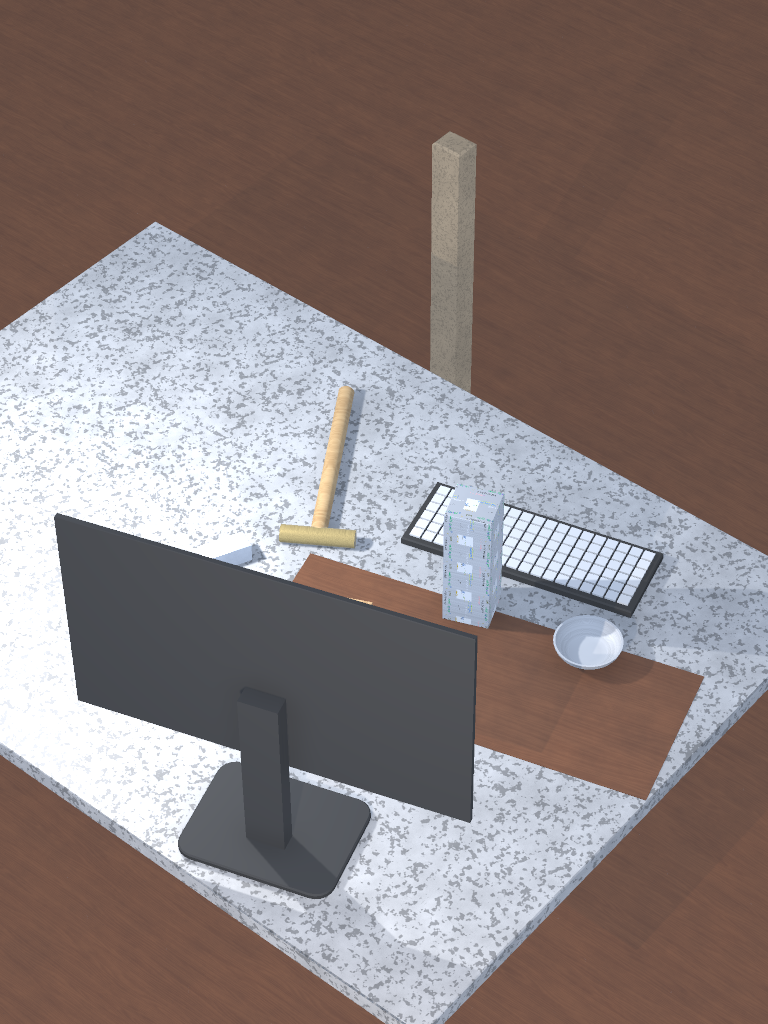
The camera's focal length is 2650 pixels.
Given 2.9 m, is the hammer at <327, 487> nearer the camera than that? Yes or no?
No
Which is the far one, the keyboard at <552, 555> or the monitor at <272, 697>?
The keyboard
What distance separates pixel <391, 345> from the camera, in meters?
5.50 m
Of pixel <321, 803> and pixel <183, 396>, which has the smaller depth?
Pixel <321, 803>
